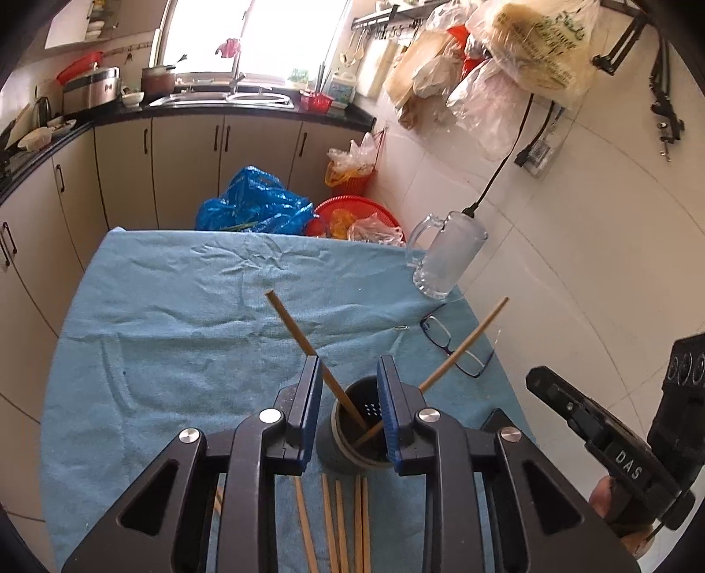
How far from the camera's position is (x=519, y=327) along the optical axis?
0.523m

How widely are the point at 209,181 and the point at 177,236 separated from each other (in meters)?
0.953

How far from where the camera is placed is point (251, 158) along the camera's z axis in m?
1.120

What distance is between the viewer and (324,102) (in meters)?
1.099

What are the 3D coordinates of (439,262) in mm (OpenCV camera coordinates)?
(155, -54, 454)

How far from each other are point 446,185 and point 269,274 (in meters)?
0.605

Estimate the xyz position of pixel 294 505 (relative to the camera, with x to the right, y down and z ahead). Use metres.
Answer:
(-0.056, 0.210, 0.205)

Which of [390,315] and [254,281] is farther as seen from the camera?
[390,315]

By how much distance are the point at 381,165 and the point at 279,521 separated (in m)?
1.203

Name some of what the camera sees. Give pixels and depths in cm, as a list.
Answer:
- blue cloth [176,318]: 30.1 cm
- dark holder [353,445]: 19.2 cm

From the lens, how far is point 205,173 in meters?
1.090

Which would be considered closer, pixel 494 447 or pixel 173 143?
pixel 494 447

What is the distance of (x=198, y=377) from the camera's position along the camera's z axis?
26.4 centimetres

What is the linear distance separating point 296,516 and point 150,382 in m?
0.213

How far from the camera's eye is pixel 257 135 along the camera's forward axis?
1043mm

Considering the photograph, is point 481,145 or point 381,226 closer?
point 481,145

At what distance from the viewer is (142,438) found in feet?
0.621

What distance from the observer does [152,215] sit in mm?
1133
